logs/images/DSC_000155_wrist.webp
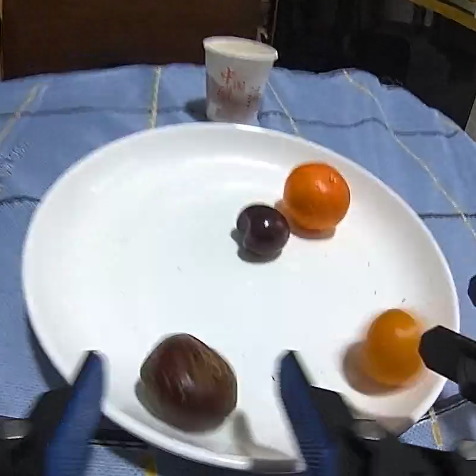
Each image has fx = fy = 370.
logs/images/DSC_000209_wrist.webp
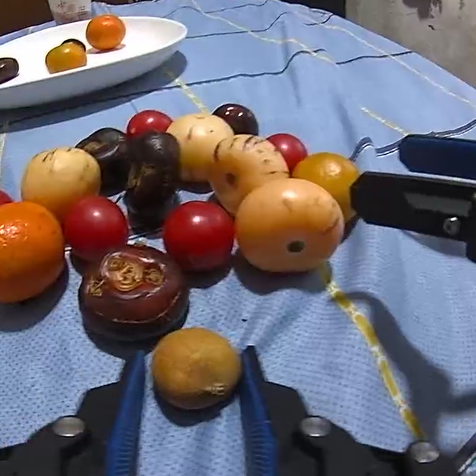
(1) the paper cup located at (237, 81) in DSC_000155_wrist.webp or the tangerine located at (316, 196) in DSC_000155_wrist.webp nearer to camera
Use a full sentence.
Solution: From the camera's viewpoint, the closer of the paper cup located at (237, 81) in DSC_000155_wrist.webp and the tangerine located at (316, 196) in DSC_000155_wrist.webp is the tangerine.
